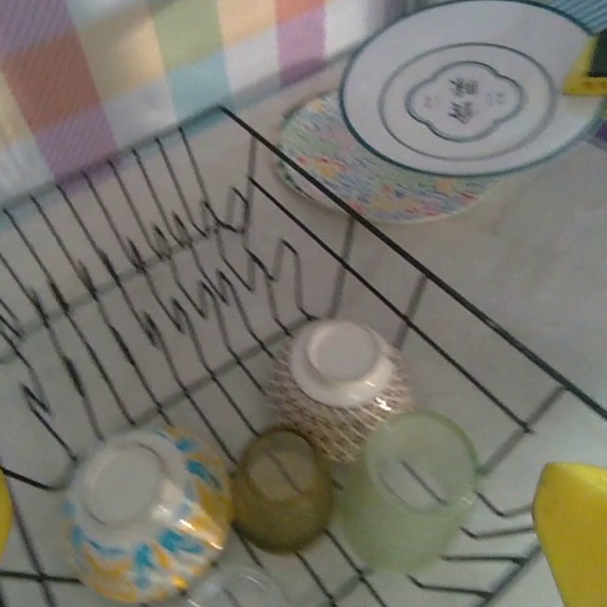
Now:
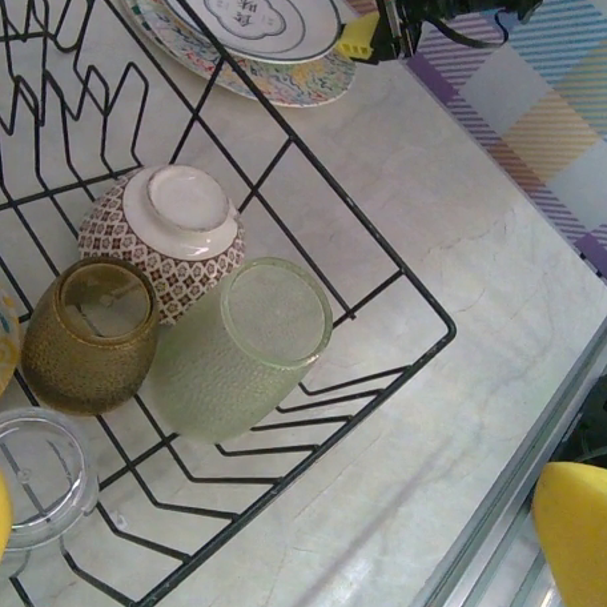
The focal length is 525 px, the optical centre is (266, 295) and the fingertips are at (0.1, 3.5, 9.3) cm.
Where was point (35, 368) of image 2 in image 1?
[241, 522]
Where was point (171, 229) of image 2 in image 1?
[330, 383]
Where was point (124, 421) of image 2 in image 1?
[320, 554]
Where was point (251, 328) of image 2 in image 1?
[401, 478]
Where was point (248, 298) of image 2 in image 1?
[393, 452]
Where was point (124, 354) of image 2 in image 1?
[301, 508]
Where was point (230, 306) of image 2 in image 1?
[377, 462]
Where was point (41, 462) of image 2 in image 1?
out of view
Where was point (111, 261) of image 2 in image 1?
[282, 427]
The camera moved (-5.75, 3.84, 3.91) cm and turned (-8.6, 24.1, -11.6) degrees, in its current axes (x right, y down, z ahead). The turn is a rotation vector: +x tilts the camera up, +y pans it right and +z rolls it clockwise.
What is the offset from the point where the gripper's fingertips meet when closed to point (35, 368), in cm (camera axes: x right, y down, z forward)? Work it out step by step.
Match in image 1: (241, 522)
Lens distortion: small
Corrected for the turn = (241, 522) rotated by (8.6, -24.1, 11.6) degrees = (-34, 423)
Shift in x = -34 − 35 = -69 px
Pixels from centre = -34 − 266 = -300 px
Depth = (focal length × move right − pixels from centre × move ahead) / shift = (525 × (-5.75) − (-300) × 3.91) / (-69) = (-3018.75 − (-1173)) / (-69) = -1845.75 / (-69) = 26.8 cm
Right of the camera = (x − centre x) × depth / focal length = (35 − 266) × 26.8 / 525 = -11.8 cm
Down from the camera = (y − centre y) × depth / focal length = (368 − 295) × 26.8 / 525 = 3.7 cm
From the fingertips = (right, down, depth) − fingertips = (-11.8, 3.7, 26.8) − (0.1, 3.5, 9.3) = (-11.9, 0.2, 17.5) cm
Is that point where the fingertips would close? no
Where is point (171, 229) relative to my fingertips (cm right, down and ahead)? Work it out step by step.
Match in image 1: (330, 383)
Lens distortion: small
Corrected for the turn = (330, 383) rotated by (8.6, -24.1, 11.6) degrees = (94, 293)
Shift in x = 94 − 171 = -77 px
Pixels from centre = 94 − 266 = -172 px
Depth = (focal length × move right − pixels from centre × move ahead) / shift = (525 × (-5.75) − (-172) × 3.91) / (-77) = (-3018.75 − (-672.52)) / (-77) = -2346.23 / (-77) = 30.5 cm
Right of the camera = (x − centre x) × depth / focal length = (171 − 266) × 30.5 / 525 = -5.5 cm
Down from the camera = (y − centre y) × depth / focal length = (229 − 295) × 30.5 / 525 = -3.8 cm
From the fingertips = (right, down, depth) − fingertips = (-5.5, -3.8, 30.5) − (0.1, 3.5, 9.3) = (-5.6, -7.3, 21.2) cm
Is that point where the fingertips would close? no
